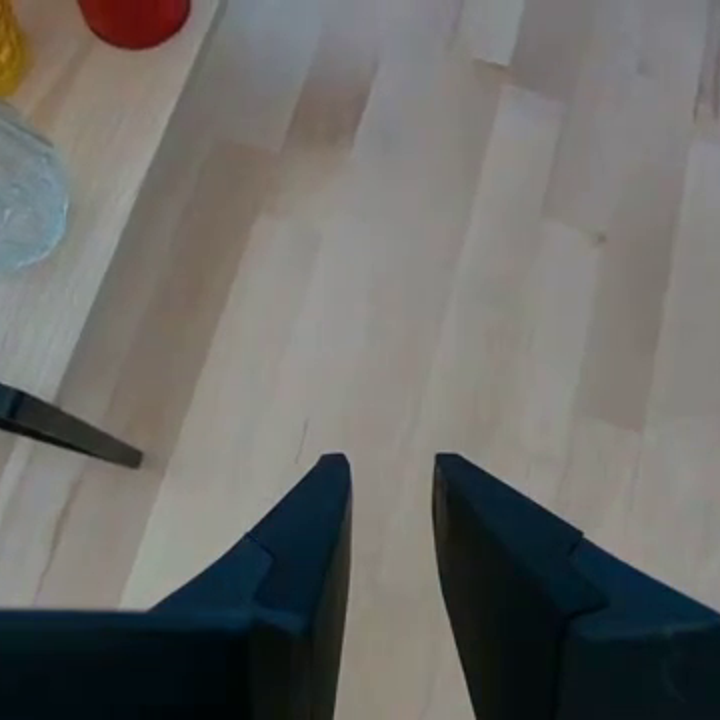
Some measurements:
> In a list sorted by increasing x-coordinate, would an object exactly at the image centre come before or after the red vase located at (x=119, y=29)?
After
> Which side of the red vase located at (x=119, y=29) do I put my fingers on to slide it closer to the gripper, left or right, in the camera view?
Left
